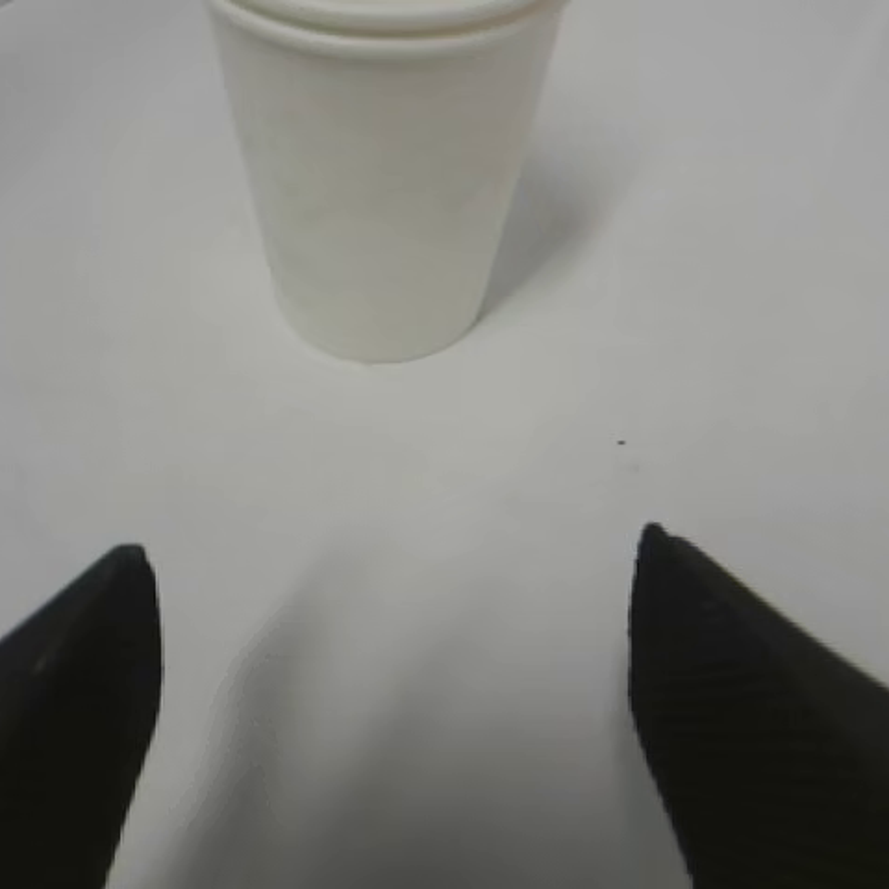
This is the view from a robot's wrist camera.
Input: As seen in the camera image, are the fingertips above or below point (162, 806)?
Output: In the camera image, the fingertips are above point (162, 806).
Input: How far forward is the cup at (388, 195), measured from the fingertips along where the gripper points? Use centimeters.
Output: 6.9 centimeters from the fingertips.
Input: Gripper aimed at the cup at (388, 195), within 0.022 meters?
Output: no
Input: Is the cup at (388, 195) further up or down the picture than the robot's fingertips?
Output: The cup at (388, 195) is further up in the picture.
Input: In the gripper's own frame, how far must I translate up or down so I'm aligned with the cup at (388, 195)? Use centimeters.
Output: You'd move 4.0 centimeters up.
